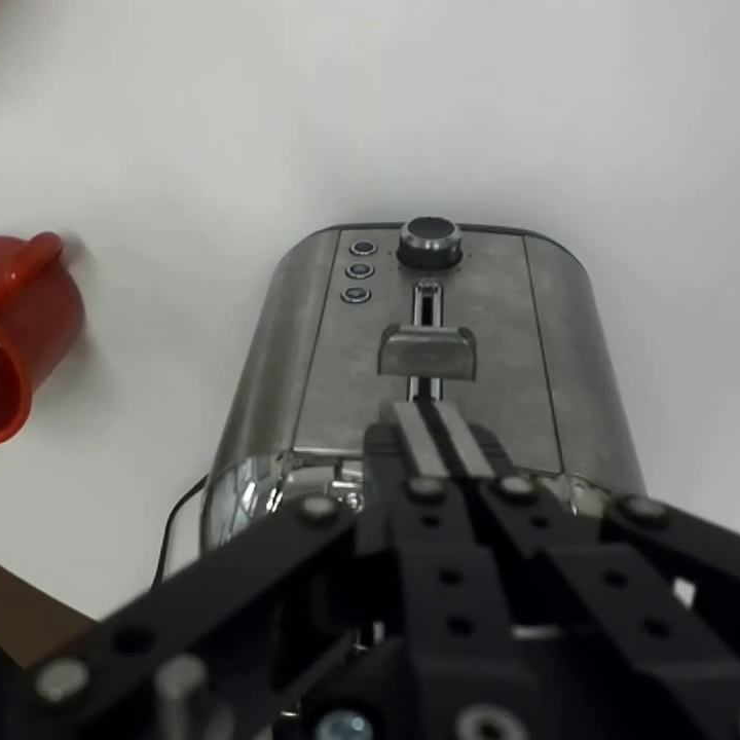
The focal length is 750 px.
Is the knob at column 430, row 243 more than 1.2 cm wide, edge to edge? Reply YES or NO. YES
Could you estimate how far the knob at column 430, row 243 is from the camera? 31.5 cm
